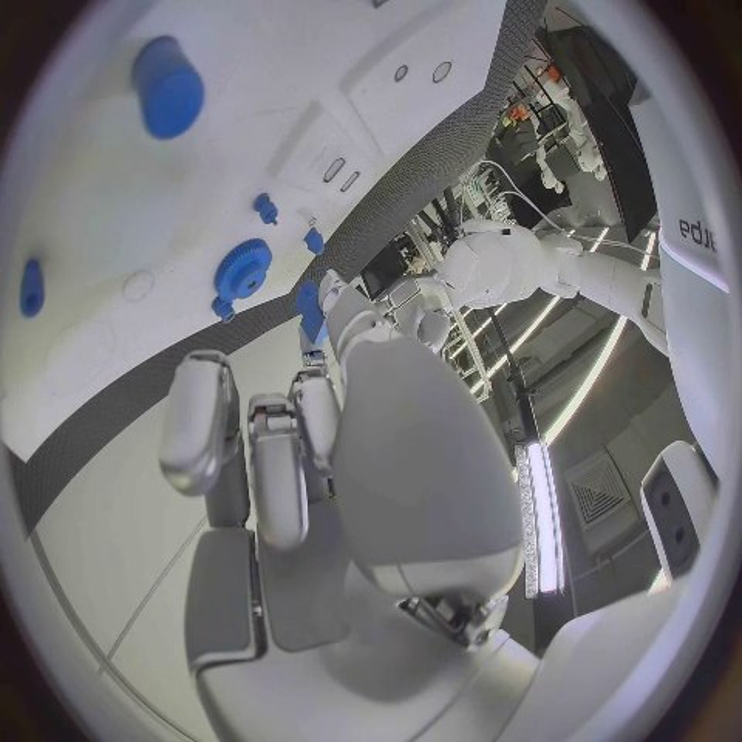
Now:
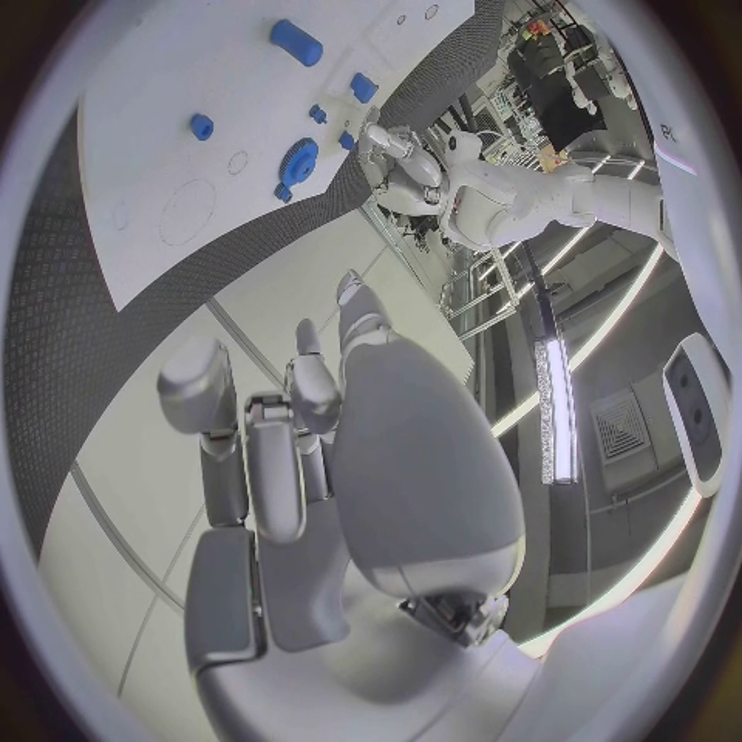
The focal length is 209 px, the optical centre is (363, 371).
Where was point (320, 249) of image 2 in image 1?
[290, 331]
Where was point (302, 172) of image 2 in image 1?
[246, 286]
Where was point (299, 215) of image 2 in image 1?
[255, 318]
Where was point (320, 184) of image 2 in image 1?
[281, 286]
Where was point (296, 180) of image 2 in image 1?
[237, 295]
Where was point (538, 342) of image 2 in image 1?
[518, 445]
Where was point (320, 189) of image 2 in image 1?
[281, 290]
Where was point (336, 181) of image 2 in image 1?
[302, 279]
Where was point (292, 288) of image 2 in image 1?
[257, 371]
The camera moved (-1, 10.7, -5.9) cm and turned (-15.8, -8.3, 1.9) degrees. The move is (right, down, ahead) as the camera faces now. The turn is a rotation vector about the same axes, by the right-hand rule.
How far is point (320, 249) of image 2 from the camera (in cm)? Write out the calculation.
Match in image 1: (290, 331)
Lens distortion: too large to triangulate
Estimated depth: about 121.1 cm
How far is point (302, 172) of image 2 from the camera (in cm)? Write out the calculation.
Match in image 1: (246, 286)
Lens distortion: too large to triangulate
Estimated depth: about 23.0 cm
